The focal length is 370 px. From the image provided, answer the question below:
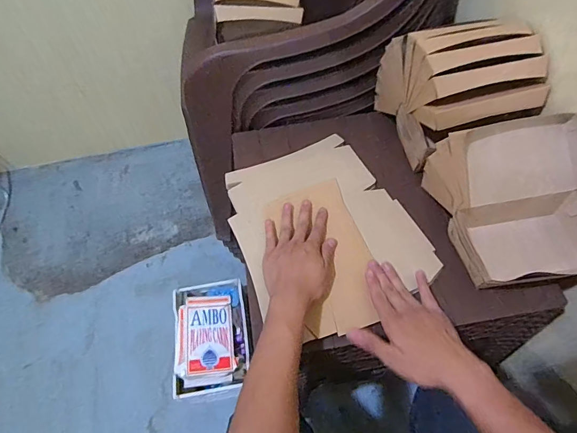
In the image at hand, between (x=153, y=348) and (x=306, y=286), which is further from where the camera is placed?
(x=153, y=348)

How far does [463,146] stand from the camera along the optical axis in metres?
0.515

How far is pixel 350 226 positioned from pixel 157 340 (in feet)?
2.588

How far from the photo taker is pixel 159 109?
1.503m

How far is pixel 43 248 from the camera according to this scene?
132.9 centimetres

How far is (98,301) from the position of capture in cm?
123.3

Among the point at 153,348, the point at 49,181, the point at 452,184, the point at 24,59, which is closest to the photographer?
the point at 452,184

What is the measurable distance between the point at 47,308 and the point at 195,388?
63.1cm

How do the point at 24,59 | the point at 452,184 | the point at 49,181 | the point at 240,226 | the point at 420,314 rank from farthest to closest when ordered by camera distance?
the point at 49,181 > the point at 24,59 > the point at 240,226 > the point at 452,184 > the point at 420,314

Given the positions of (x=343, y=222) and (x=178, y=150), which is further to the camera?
(x=178, y=150)

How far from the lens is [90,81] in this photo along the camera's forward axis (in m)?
1.398

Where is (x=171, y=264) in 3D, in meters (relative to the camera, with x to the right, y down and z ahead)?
(-0.402, 0.165, 1.274)

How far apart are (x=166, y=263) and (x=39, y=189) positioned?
67.1 centimetres

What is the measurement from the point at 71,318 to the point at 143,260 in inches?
11.09

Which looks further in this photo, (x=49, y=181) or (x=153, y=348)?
(x=49, y=181)

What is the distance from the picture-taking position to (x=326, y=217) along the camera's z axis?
61.5cm

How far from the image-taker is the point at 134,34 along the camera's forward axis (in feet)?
4.216

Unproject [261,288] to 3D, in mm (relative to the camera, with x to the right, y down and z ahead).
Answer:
(-40, 106, 547)

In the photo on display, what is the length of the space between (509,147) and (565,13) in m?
0.200

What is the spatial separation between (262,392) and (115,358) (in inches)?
35.45

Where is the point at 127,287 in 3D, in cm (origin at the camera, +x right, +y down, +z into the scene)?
(-54.0, 23.8, 124.8)

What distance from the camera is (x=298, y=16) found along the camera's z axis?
2.566 feet

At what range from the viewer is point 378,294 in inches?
20.21
